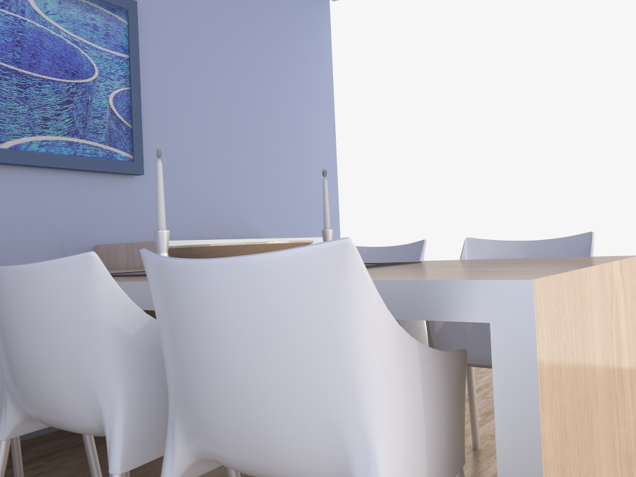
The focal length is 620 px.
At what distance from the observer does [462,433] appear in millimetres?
1104

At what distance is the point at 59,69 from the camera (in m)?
2.81

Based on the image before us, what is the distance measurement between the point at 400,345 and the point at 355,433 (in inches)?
5.7

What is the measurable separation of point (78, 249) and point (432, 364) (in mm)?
2340

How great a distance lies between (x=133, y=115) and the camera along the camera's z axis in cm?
313

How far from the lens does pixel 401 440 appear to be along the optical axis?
902 mm

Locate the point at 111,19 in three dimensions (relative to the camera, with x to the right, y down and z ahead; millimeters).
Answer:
(-1025, -1089, 3054)

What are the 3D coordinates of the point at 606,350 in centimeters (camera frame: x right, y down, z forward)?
(61, 24, 133)

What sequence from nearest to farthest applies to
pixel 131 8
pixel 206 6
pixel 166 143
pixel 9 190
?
pixel 9 190 < pixel 131 8 < pixel 166 143 < pixel 206 6

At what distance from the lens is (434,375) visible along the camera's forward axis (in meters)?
1.00

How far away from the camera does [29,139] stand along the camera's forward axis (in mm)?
2676

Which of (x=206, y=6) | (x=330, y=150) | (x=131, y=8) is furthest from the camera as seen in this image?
(x=330, y=150)

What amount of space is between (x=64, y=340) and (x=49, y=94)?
1.91 meters

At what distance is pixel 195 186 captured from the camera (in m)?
3.56

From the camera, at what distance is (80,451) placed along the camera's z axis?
8.14 ft

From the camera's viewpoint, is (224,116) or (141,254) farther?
(224,116)

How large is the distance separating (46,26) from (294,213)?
6.68ft

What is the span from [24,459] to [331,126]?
3172 millimetres

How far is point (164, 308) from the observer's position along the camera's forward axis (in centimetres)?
101

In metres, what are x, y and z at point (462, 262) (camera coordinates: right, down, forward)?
(0.41, 0.07, 1.79)

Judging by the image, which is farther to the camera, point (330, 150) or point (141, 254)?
point (330, 150)

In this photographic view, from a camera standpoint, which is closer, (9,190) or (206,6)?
(9,190)

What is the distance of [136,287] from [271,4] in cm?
324
